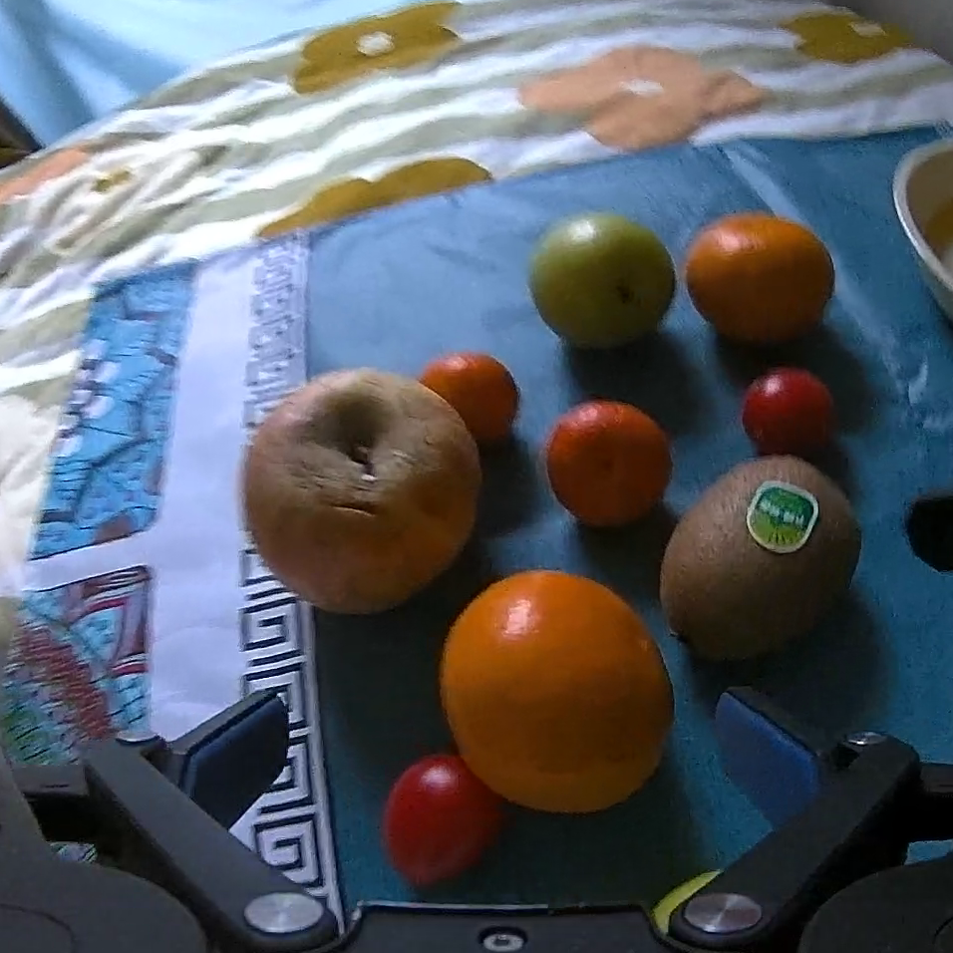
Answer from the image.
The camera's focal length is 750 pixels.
Q1. With y pointing up, when moving the mouse from the cherry tomato at pixel x=438, y=817 to the wrinkled apple, is the vertical offset negative or positive?
A1. positive

Q2. Once the photo is flipped left to right, which side of the frame holds the bowl at pixel x=931, y=179, left or right?
A2. left

Q3. If this photo were rotated 360 degrees, which side would the bowl at pixel x=931, y=179 be on, right or left?
A3. right

Q4. In pixel coordinates where y counts downward from the top row, which of the cherry tomato at pixel x=438, y=817 or the wrinkled apple has the larger y value?
A4. the cherry tomato

